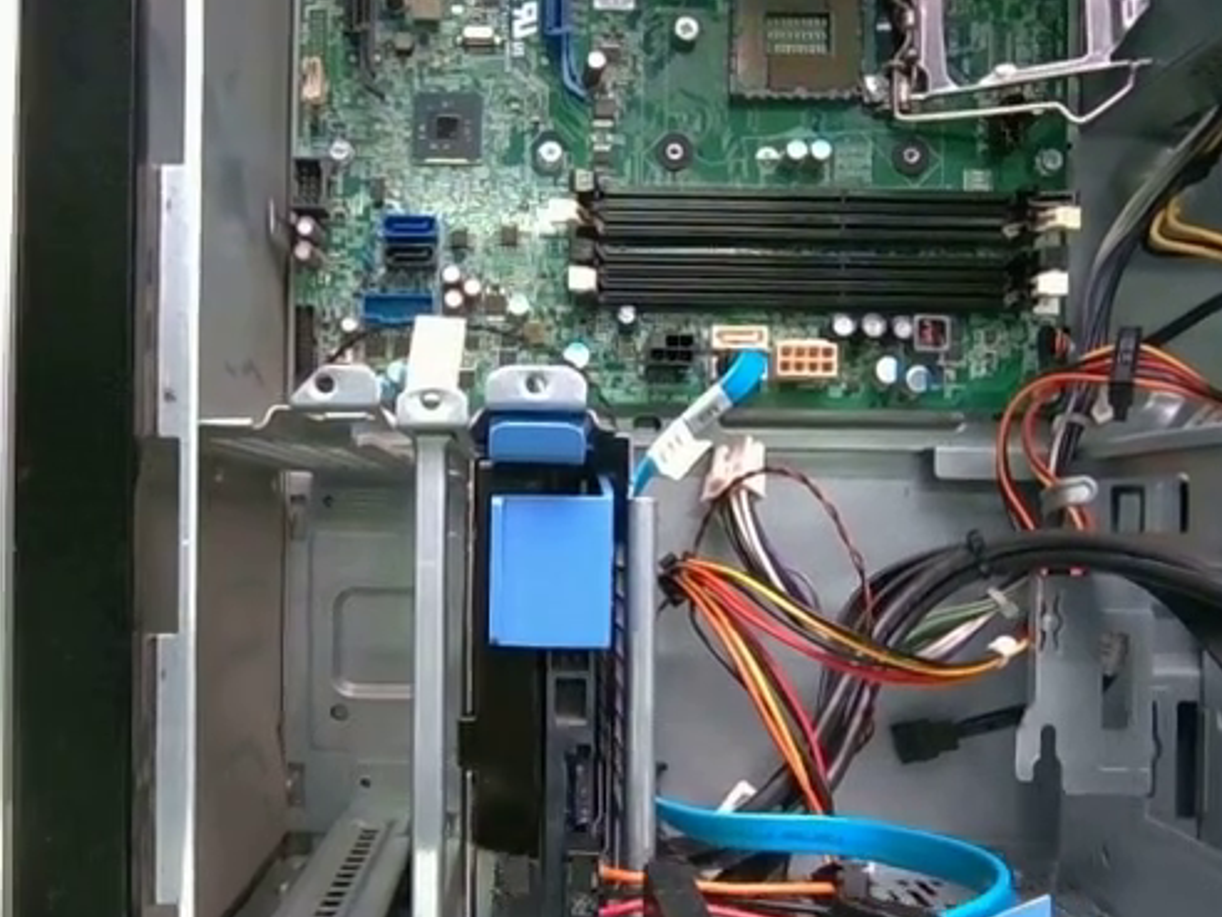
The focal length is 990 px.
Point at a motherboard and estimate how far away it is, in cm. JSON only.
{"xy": [609, 140], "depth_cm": 30.7}
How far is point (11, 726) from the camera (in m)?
0.15
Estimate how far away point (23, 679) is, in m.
0.15
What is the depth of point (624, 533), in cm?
17.9
